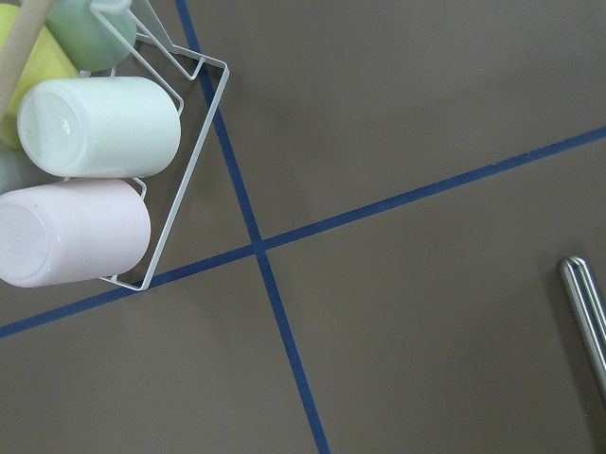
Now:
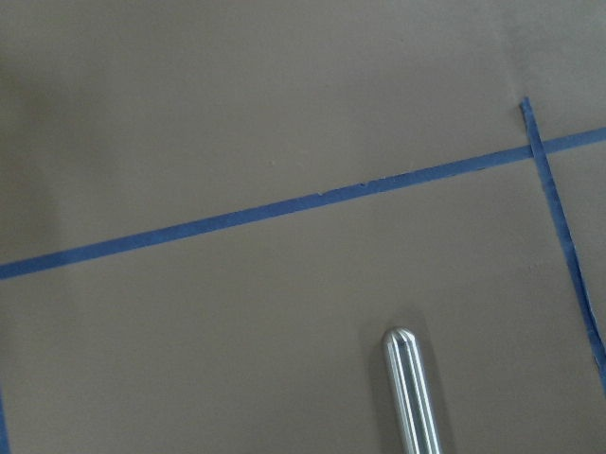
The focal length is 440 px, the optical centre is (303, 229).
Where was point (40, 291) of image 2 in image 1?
[304, 252]
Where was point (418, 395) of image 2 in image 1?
[593, 303]
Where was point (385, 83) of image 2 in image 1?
[533, 76]
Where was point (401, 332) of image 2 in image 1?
[573, 258]
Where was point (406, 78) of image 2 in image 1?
[548, 70]
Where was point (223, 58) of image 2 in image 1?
[410, 72]
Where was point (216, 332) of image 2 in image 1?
[432, 271]
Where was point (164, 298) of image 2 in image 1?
[391, 250]
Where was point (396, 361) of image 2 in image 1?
[572, 280]
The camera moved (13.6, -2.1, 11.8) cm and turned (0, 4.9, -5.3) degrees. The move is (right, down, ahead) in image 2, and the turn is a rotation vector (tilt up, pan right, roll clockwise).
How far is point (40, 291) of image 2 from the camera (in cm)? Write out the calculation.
Match in image 1: (304, 252)
Lens distortion: small
Corrected for the turn = (304, 252) rotated by (0, -4.9, 5.3) degrees = (264, 250)
Disparity in x = 264 - 40 = 224 px
Pixels from centre = 264 - 303 = -39 px
Depth = (focal length · move right - pixels from centre · move ahead) / disparity = (440 · 13.6 - (-39) · 11.8) / 224 = (5984 - (-460.2)) / 224 = 6444.2 / 224 = 28.8 cm
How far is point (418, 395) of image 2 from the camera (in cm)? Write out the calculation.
Match in image 1: (593, 303)
Lens distortion: small
Corrected for the turn = (593, 303) rotated by (0, -4.9, 5.3) degrees = (534, 323)
Disparity in x = 534 - 418 = 116 px
Pixels from centre = 534 - 303 = 231 px
Depth = (focal length · move right - pixels from centre · move ahead) / disparity = (440 · 13.6 - 231 · 11.8) / 116 = (5984 - 2725.8) / 116 = 3258.2 / 116 = 28.1 cm
